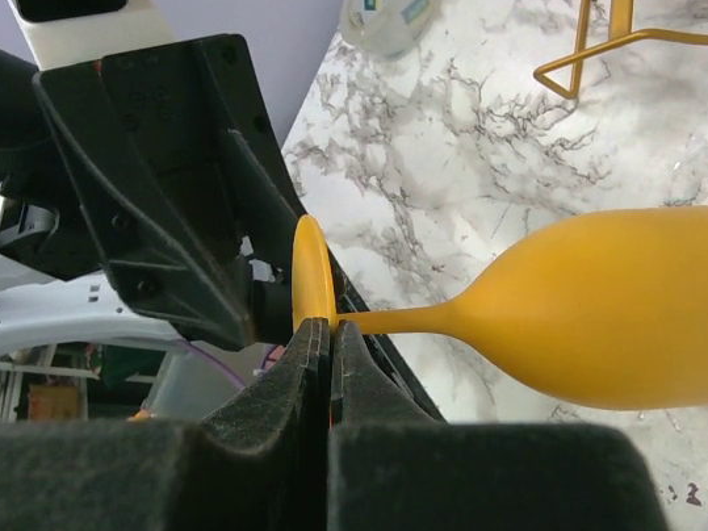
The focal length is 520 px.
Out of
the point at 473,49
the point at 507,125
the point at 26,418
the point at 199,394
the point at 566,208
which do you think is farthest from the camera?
the point at 26,418

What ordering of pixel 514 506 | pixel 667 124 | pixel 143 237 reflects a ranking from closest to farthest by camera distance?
pixel 514 506
pixel 143 237
pixel 667 124

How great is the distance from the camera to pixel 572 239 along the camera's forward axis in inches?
7.12

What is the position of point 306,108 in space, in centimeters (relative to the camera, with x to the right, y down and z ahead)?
(-6.1, -20.3, 66.4)

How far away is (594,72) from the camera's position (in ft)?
1.081

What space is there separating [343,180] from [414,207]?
13.0 cm

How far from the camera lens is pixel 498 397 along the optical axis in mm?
340

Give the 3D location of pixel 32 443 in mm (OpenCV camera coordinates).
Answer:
(-20, 11, 32)

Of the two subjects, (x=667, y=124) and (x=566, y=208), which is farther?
(x=566, y=208)

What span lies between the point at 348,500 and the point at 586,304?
0.158 m

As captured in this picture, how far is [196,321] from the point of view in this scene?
0.196m

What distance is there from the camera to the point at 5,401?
226.4 cm

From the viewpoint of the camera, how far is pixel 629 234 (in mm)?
178

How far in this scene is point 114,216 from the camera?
202 mm

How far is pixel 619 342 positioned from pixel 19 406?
2705 millimetres

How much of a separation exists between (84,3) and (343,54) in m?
0.453

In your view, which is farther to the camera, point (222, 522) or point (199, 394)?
point (199, 394)

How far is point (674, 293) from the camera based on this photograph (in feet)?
0.548

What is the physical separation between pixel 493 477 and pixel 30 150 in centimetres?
26.5

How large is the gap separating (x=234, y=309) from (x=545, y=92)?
0.941 ft

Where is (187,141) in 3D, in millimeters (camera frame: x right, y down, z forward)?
(-72, -53, 221)

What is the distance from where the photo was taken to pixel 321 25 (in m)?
0.672

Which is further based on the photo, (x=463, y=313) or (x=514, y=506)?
(x=463, y=313)
